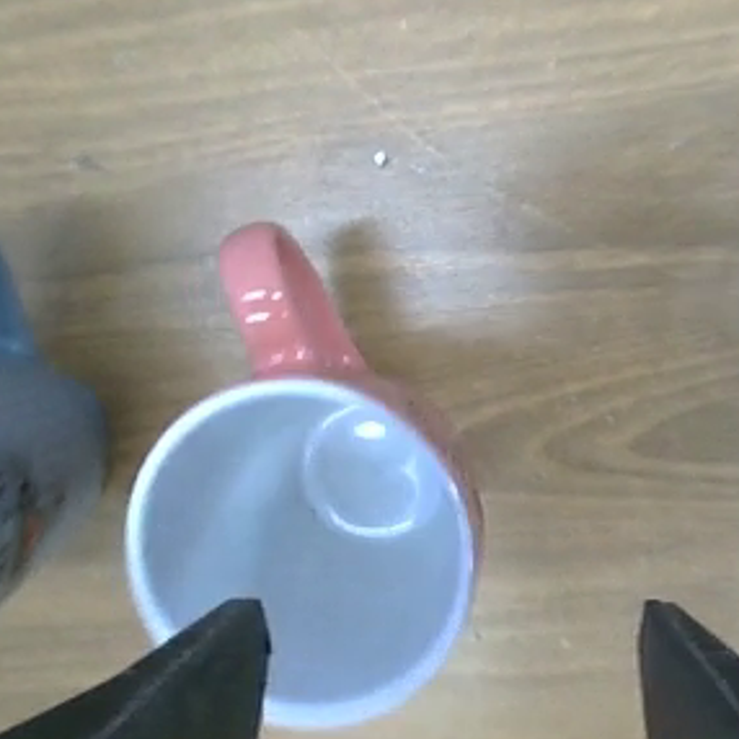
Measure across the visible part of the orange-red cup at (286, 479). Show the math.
Actual span ≈ 6.3 cm
Opposite edges: (163, 434), (478, 550)
Apparent span = √((478 − 163)² + (550 − 434)²) = 336 px
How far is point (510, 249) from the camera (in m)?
0.26
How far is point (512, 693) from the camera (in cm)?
29.4
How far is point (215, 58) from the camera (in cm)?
25.6
